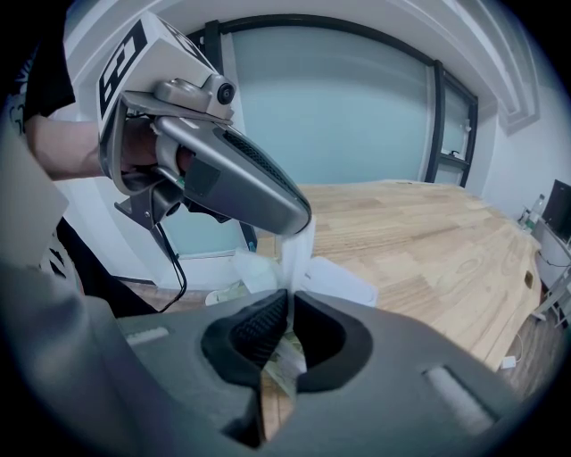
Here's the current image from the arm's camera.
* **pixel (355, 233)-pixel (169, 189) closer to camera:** Pixel (169, 189).
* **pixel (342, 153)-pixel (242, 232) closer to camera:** Pixel (342, 153).
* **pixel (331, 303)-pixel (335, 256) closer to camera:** Pixel (331, 303).
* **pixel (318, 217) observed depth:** 351 millimeters.
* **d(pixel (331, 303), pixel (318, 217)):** 283 millimeters.
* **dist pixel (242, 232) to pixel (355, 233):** 924 millimeters.
